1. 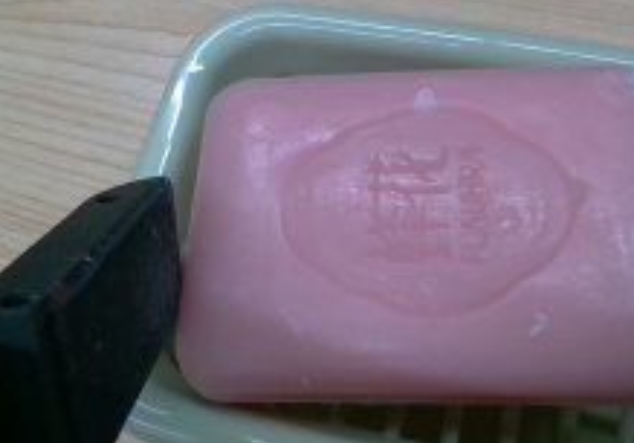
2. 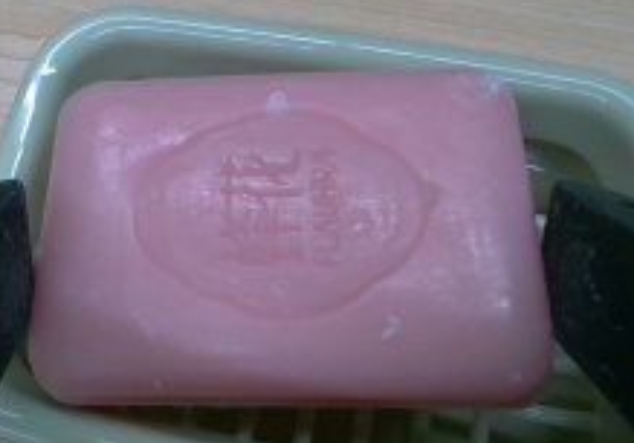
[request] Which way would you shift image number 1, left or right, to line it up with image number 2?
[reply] Left
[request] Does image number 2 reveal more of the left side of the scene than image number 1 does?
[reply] No
